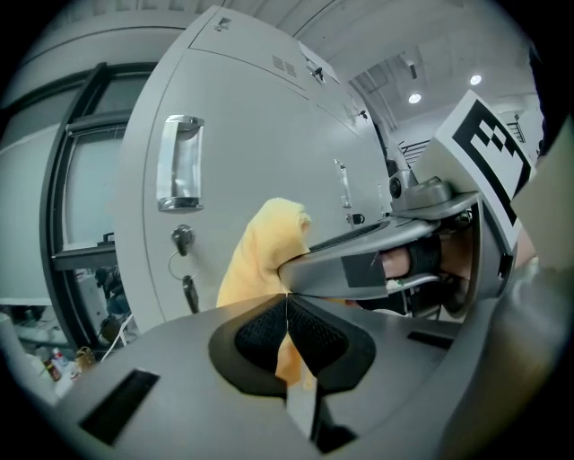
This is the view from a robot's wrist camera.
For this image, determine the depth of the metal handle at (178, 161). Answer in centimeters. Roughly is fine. ~11 centimeters
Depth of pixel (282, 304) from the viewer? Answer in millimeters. ~97 millimeters
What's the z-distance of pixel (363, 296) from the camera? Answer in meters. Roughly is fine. ~0.07 meters
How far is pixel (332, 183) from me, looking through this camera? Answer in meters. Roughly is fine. ~0.26 meters
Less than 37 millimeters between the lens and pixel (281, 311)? no
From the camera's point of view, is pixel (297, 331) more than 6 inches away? no
